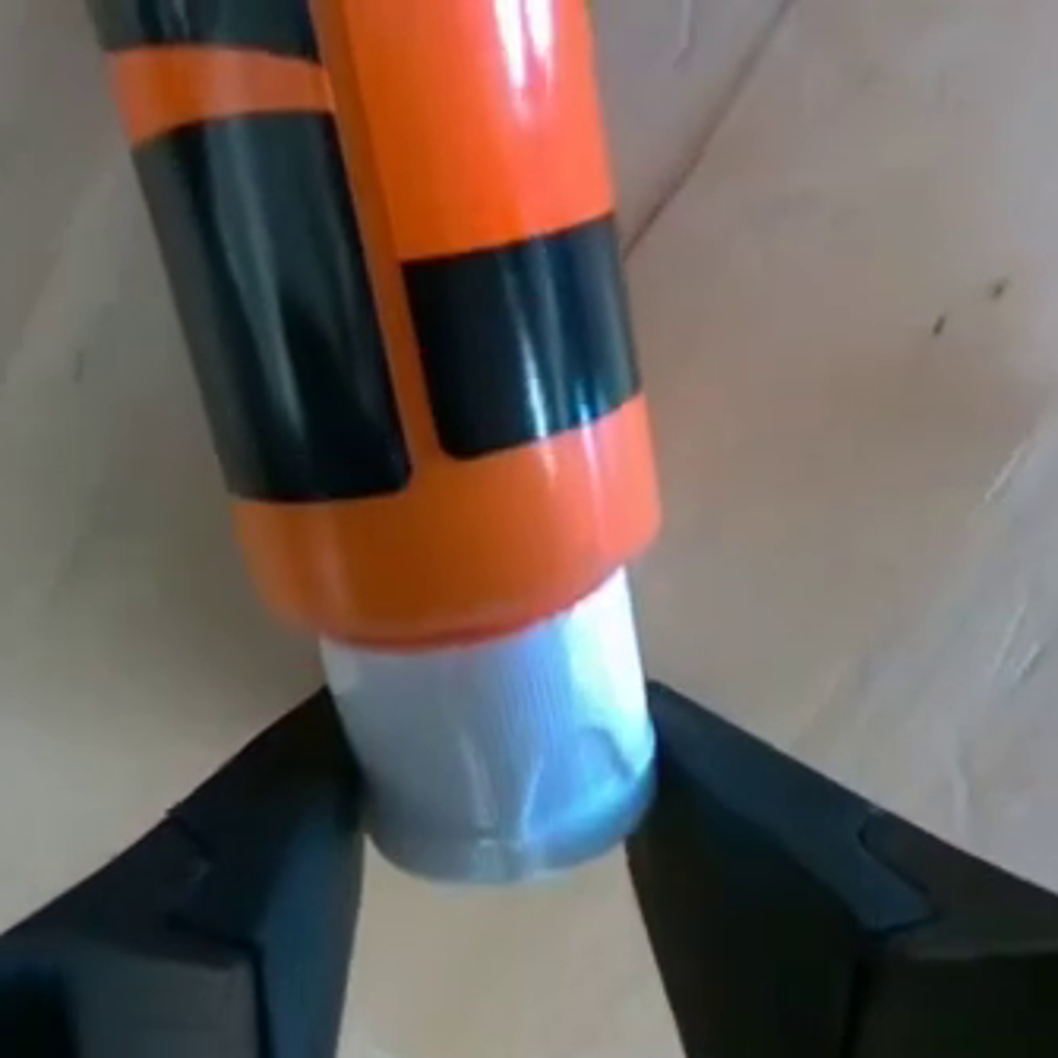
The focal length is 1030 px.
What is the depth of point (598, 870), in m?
0.114
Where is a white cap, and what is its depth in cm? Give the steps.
Position in the image: (500, 724)
Opposite edges: (367, 774), (647, 708)
Span in pixels = sqrt((647 - 367)^2 + (774 - 708)^2) = 288 px
Real span ≈ 2.4 cm
Depth = focal length * real span / span in pixels = 1030 * 2.4 / 288 = 8.6 cm
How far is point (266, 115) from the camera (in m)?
0.064
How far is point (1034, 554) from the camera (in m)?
0.104
